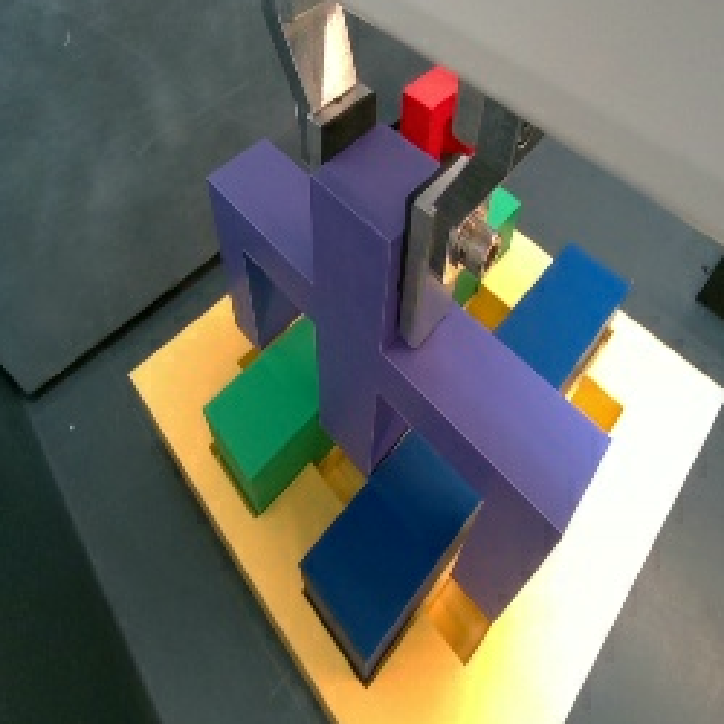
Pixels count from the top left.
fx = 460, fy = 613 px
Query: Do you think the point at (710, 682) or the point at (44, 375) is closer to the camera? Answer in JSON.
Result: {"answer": "point at (710, 682)"}
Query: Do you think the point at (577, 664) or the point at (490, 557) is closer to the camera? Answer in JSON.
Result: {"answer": "point at (490, 557)"}
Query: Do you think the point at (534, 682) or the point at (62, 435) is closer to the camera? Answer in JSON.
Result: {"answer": "point at (534, 682)"}
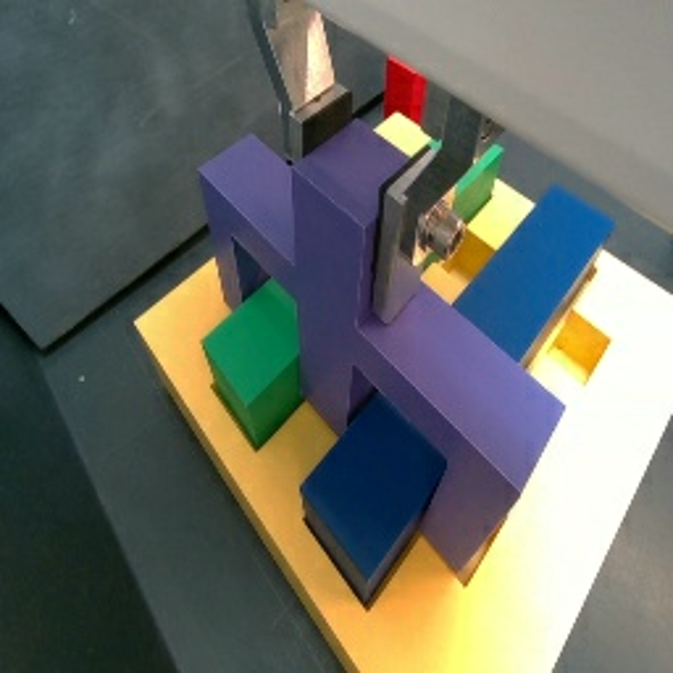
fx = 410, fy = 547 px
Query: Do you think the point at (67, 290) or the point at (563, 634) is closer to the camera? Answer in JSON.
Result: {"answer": "point at (563, 634)"}
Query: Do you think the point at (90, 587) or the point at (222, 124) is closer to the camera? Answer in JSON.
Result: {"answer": "point at (90, 587)"}
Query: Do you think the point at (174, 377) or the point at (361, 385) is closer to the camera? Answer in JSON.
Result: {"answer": "point at (361, 385)"}
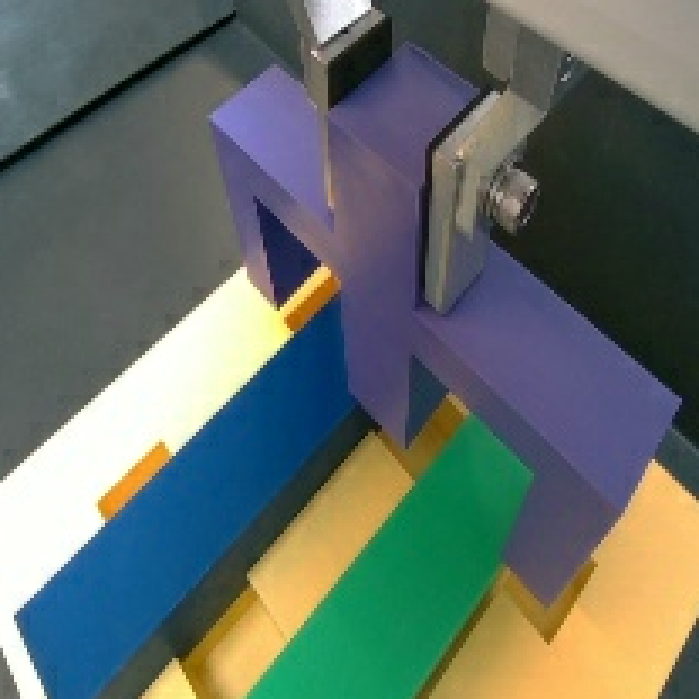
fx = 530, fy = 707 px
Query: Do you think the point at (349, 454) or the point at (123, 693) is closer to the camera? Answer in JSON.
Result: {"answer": "point at (123, 693)"}
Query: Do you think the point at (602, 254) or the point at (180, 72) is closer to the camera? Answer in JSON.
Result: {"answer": "point at (602, 254)"}
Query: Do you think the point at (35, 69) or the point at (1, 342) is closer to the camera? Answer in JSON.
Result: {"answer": "point at (1, 342)"}
